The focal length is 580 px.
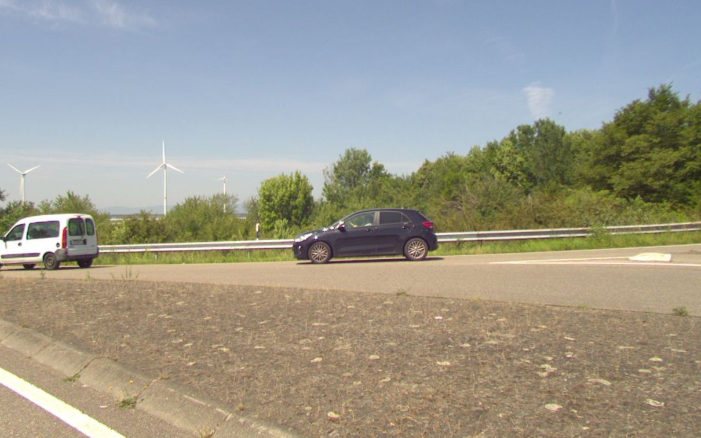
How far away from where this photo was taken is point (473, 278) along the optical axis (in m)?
10.5

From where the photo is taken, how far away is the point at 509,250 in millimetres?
18725

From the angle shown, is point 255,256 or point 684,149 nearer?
point 255,256

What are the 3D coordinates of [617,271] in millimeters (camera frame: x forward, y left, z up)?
(10911, -4778, -907)

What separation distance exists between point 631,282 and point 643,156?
102 feet

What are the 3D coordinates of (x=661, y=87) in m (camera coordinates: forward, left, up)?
(34.50, -17.70, 7.38)

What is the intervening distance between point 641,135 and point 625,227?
16293mm

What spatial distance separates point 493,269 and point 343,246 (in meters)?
4.67

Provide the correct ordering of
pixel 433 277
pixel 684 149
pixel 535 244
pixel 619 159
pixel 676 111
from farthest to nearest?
pixel 619 159, pixel 676 111, pixel 684 149, pixel 535 244, pixel 433 277

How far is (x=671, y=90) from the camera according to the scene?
113 feet

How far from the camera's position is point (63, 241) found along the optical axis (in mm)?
17329

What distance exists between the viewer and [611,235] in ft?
64.0

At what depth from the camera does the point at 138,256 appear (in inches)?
906

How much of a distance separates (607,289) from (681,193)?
90.9ft

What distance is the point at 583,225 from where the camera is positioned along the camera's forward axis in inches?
882

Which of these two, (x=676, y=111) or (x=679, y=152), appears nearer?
(x=679, y=152)

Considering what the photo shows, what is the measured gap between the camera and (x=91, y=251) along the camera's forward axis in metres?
17.4

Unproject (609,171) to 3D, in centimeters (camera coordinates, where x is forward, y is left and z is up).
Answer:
(3526, -1506, 274)

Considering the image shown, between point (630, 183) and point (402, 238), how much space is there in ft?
72.2

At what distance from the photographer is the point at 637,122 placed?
115 feet

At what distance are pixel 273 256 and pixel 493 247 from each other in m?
7.85

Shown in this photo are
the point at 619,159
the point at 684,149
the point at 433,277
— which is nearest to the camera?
the point at 433,277

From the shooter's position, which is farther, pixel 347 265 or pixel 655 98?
pixel 655 98
